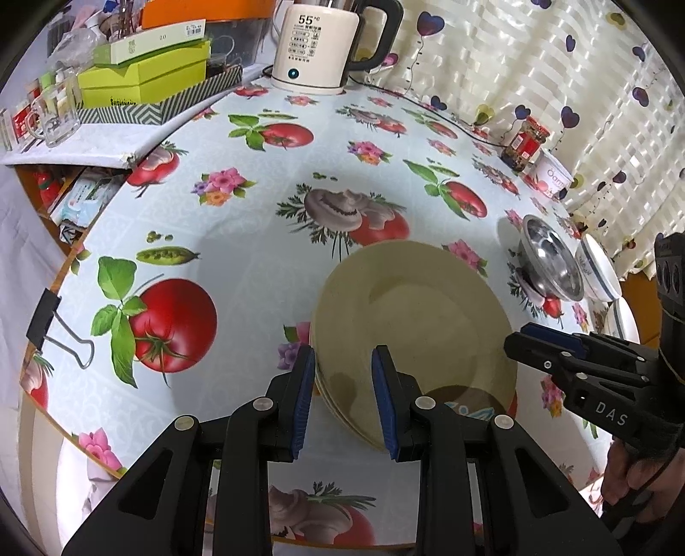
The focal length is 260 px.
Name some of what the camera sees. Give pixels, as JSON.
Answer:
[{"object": "white kettle", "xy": [317, 47]}, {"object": "binder clip", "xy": [47, 325]}]

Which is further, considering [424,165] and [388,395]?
[424,165]

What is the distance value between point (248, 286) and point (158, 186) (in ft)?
0.492

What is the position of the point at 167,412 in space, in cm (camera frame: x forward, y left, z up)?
(11.9, 10.3, -7.4)

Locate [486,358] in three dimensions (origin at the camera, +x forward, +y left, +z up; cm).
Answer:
(15.4, -9.9, -4.8)

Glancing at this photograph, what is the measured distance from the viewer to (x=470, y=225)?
276 millimetres

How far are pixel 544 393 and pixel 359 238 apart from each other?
240 millimetres

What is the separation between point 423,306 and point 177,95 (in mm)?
407

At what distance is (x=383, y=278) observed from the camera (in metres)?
0.159

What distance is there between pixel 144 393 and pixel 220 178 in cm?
19.5

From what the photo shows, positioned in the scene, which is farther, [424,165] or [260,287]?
[424,165]

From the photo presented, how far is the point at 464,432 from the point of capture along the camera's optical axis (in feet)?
0.217

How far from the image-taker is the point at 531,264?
0.785 ft

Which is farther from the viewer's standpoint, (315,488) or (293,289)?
(293,289)

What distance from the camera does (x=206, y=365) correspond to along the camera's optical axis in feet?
0.461

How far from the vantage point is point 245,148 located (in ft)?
0.813

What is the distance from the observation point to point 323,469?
0.414ft

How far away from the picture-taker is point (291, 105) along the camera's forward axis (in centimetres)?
32.8
